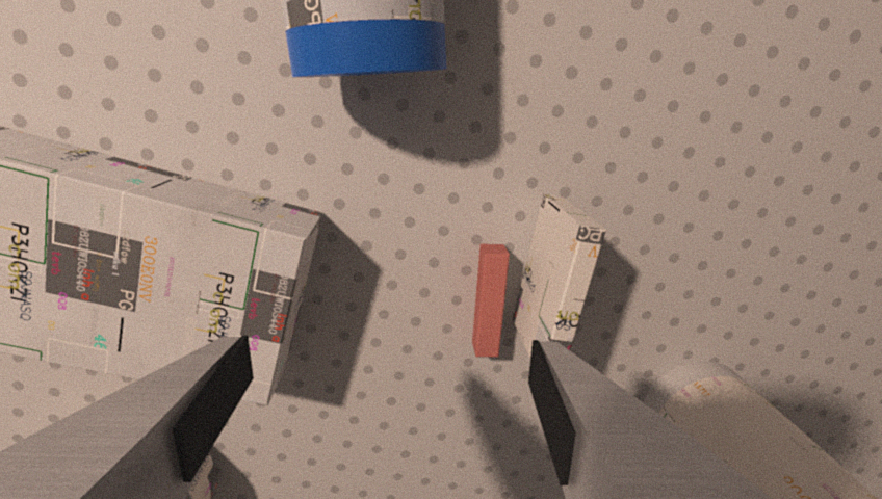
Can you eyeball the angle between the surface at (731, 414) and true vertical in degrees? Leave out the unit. 0
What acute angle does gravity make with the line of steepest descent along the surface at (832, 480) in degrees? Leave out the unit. 0
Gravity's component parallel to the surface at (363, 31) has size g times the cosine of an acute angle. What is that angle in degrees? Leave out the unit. 89
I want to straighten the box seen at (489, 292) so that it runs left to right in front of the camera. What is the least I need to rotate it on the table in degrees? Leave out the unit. 87
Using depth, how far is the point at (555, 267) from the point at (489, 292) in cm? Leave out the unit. 4.0
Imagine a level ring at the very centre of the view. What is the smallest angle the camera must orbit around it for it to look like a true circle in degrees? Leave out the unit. 20
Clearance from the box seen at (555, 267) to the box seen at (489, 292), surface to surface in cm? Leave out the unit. 0.9
